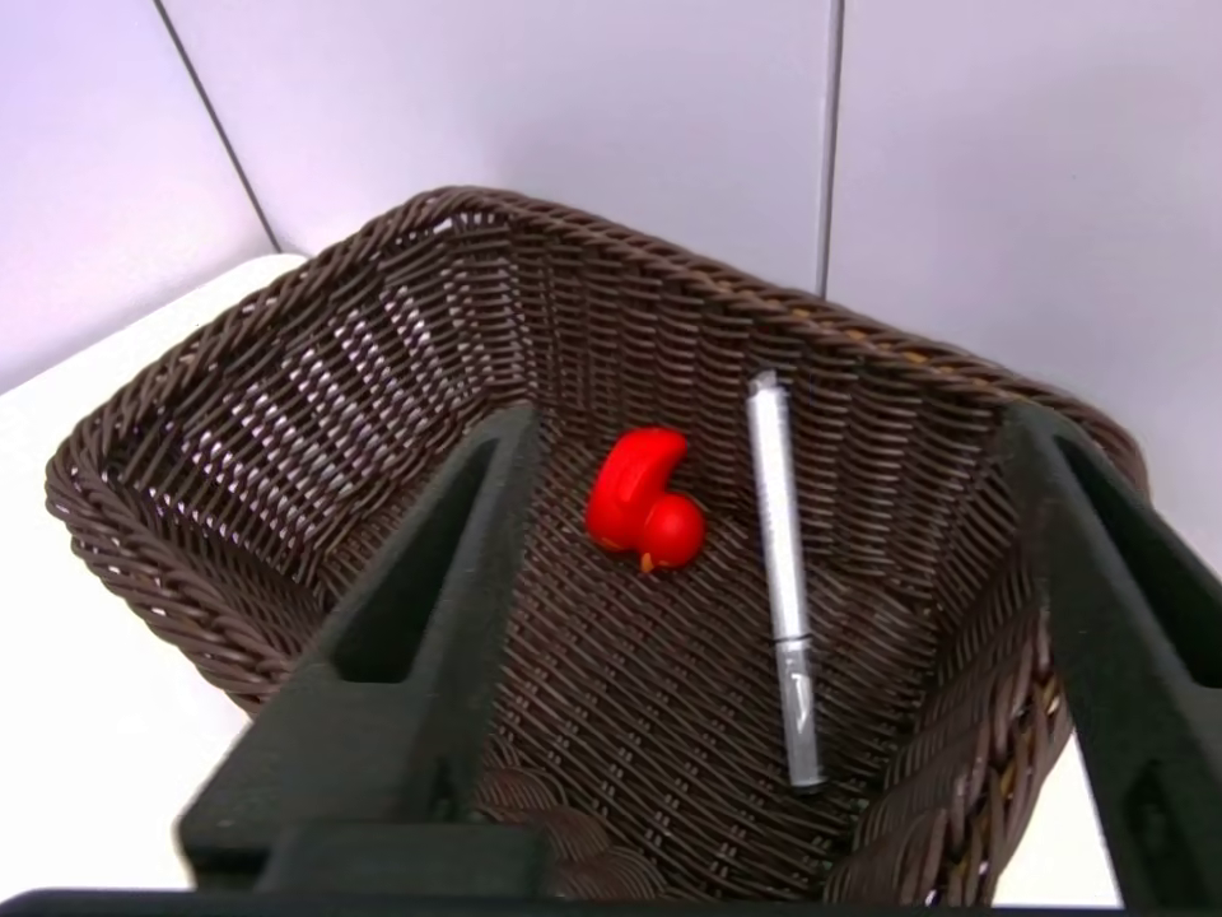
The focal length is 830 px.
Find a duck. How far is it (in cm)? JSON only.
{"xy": [642, 496], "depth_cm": 30.7}
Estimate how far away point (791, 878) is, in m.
0.250
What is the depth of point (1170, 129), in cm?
18.9
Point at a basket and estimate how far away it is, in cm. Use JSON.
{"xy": [255, 420], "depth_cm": 30.8}
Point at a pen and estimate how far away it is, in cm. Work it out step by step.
Position in the image: (783, 573)
Opposite edges: (764, 371), (805, 790)
Apparent span = √((805 − 764)² + (790 − 371)²) = 421 px
Actual span ≈ 14.3 cm
Distance = focal length × actual span / apparent span = 830 × 14.3 / 421 = 28.2 cm
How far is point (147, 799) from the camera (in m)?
0.283
